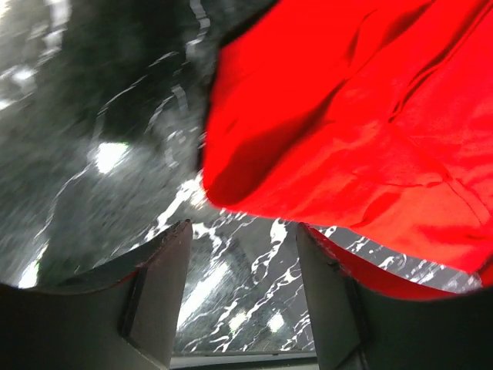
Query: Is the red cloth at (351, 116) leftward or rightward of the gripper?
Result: Right
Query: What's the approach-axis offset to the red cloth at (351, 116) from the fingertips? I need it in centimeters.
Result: 7.5 centimeters
